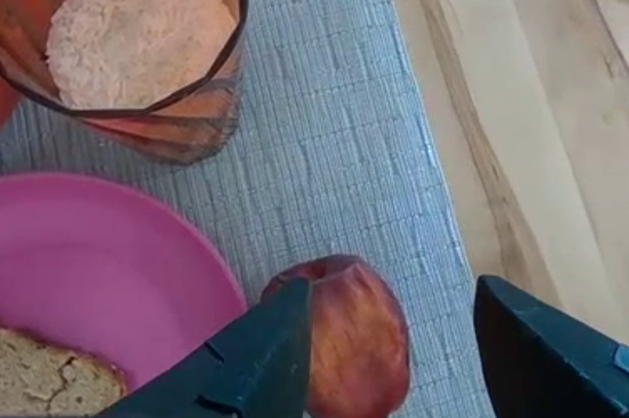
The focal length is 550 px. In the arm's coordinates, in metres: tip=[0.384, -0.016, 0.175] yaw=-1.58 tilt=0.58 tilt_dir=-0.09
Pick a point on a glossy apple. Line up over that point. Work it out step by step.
Glossy apple: at (355, 340)
Where the gripper would land: (362, 326)
Gap right in the image ~ -0.003 m
Gap up in the image ~ -0.006 m
Image right, in the arm's axes = (cos(yaw), sin(yaw)) = (cos(-1.58), sin(-1.58)) = (-0.009, -1.000)
Image up, in the arm's axes = (-sin(yaw), cos(yaw)) = (1.000, -0.009)
Move = gap right * image right + gap up * image up = -0.003 * (-0.009, -1.000) + (-0.006) * (1.000, -0.009) = (-0.006, 0.003) m
New position = tip + move = (0.384, -0.016) + (-0.006, 0.003) = (0.378, -0.013) m
Distance to move = sqrt((-0.006)**2 + 0.003**2) = 0.007 m
Already lined up (within 0.02 m)? 0.007 < 0.02, so yes
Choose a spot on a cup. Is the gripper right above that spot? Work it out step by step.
Cup: at (143, 39)
Where the gripper would land: (362, 326)
Gap right in the image ~ -0.090 m
Gap up in the image ~ 0.110 m
Image right, in the arm's axes = (cos(yaw), sin(yaw)) = (cos(-1.58), sin(-1.58)) = (-0.009, -1.000)
Image up, in the arm's axes = (-sin(yaw), cos(yaw)) = (1.000, -0.009)
Move = gap right * image right + gap up * image up = -0.090 * (-0.009, -1.000) + 0.110 * (1.000, -0.009) = (0.111, 0.089) m
New position = tip + move = (0.384, -0.016) + (0.111, 0.089) = (0.495, 0.073) m
Distance to move = sqrt(0.111**2 + 0.089**2) = 0.142 m
Lined up (within 0.02 m)? 0.142 >= 0.02, so no
